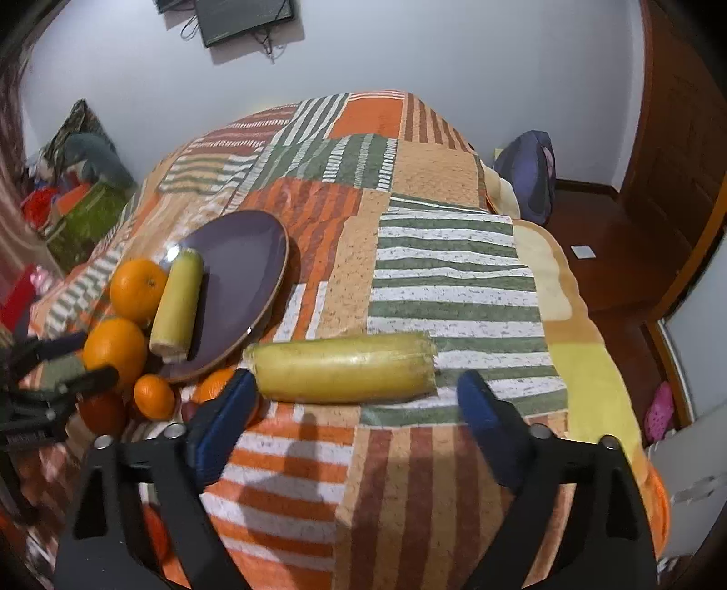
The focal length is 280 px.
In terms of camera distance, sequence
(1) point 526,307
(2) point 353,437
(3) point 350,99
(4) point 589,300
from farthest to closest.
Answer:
(4) point 589,300, (3) point 350,99, (1) point 526,307, (2) point 353,437

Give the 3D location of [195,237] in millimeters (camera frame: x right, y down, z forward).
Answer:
(-185, -74, 281)

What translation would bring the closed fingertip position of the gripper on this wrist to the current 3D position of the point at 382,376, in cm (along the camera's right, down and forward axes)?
(1.3, 0.2, 1.2)

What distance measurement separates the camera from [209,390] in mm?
145

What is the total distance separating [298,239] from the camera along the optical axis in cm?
26.3

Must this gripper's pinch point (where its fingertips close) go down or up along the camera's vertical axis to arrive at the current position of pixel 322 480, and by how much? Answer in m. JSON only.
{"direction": "down", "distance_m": 0.059}

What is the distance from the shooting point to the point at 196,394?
0.17 meters

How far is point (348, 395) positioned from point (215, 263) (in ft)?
0.64

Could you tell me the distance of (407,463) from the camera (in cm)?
13.1

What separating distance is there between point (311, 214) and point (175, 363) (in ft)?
0.72

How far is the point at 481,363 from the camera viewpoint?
0.527 ft

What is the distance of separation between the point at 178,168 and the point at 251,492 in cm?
51.8

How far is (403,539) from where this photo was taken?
0.09 m

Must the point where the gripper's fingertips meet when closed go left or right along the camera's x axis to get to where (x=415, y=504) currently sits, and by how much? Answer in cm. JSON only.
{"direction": "right", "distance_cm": 2.9}

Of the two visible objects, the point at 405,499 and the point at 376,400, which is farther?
the point at 376,400

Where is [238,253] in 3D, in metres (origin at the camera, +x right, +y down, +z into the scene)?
(-0.112, -0.046, 0.251)

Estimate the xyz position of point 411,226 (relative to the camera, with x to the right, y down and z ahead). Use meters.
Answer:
(0.050, -0.066, 0.241)

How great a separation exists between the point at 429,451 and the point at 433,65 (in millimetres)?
1328

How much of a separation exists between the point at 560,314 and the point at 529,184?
1.12m

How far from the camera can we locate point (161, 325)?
0.18 metres

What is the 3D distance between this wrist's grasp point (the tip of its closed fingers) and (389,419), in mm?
43

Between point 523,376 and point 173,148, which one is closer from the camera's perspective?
point 523,376

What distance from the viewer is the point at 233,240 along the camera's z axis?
0.26 m

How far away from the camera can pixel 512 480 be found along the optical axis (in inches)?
2.19

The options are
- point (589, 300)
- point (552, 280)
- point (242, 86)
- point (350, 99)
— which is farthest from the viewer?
point (242, 86)

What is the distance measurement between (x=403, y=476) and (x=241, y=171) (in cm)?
43.1

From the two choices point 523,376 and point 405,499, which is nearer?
point 405,499
